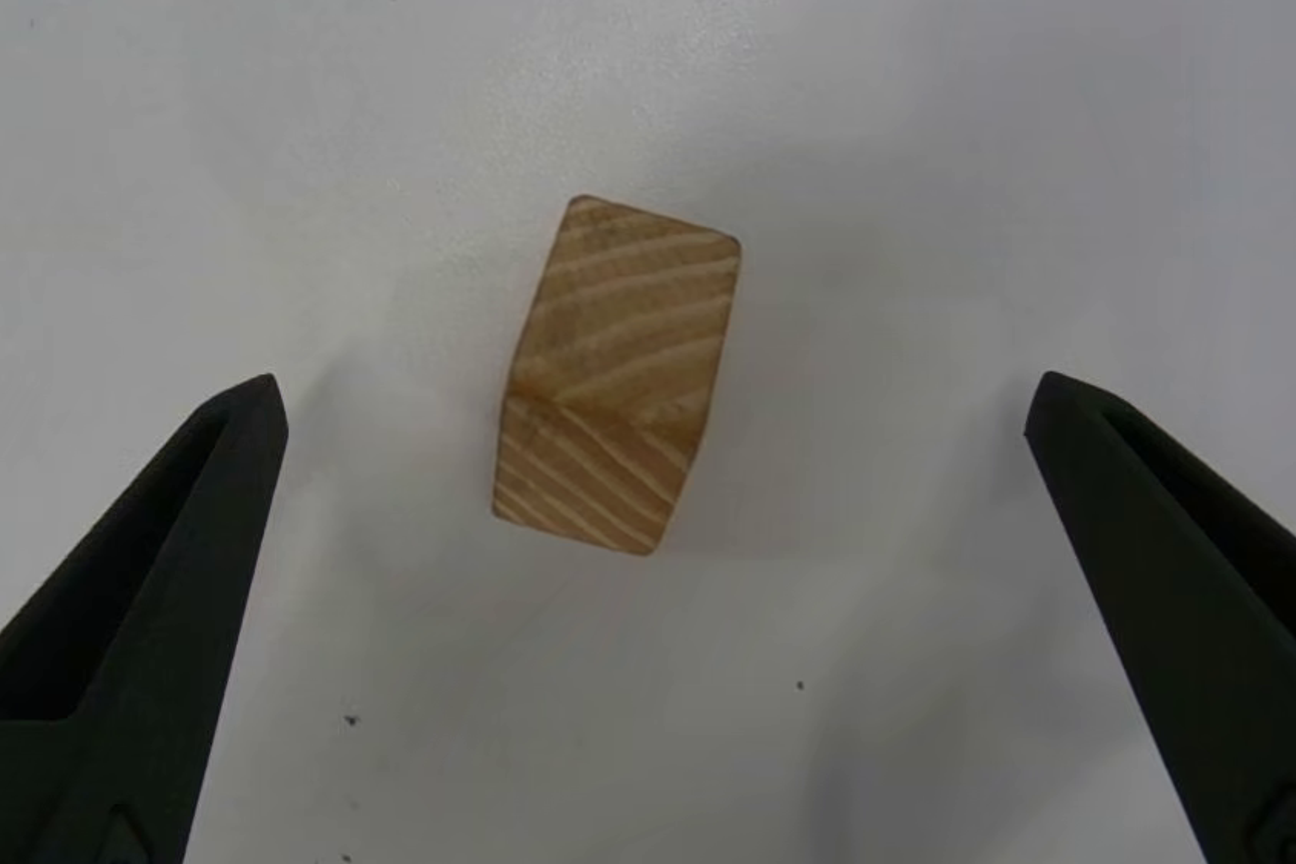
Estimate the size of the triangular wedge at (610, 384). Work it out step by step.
True span ≈ 4.7 cm
Edges: (570, 539), (656, 213)
Span in the image = √((656 - 570)² + (539 - 213)²) = 337 px
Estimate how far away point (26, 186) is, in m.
0.141
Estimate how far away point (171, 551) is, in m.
0.089
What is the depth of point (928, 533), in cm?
14.2
